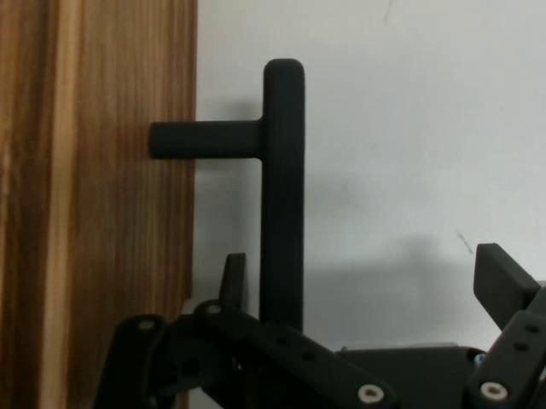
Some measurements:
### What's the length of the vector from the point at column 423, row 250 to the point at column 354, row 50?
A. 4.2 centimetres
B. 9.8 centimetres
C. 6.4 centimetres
B.

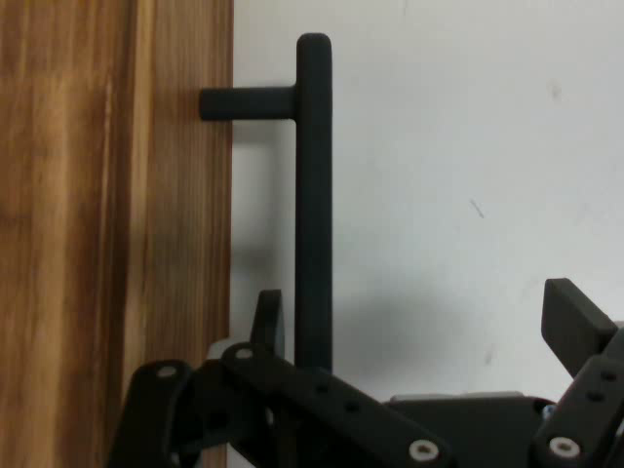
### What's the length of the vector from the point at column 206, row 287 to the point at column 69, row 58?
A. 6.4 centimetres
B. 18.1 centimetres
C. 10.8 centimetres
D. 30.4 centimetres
C.

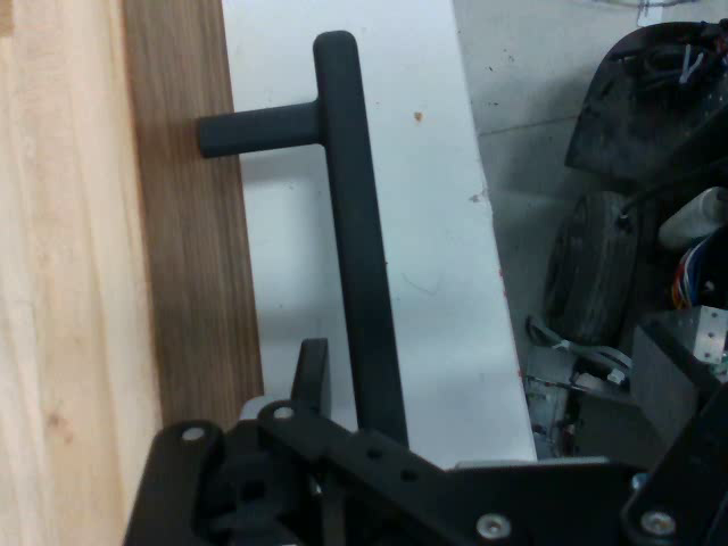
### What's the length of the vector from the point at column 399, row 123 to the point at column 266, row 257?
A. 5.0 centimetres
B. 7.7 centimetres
B.

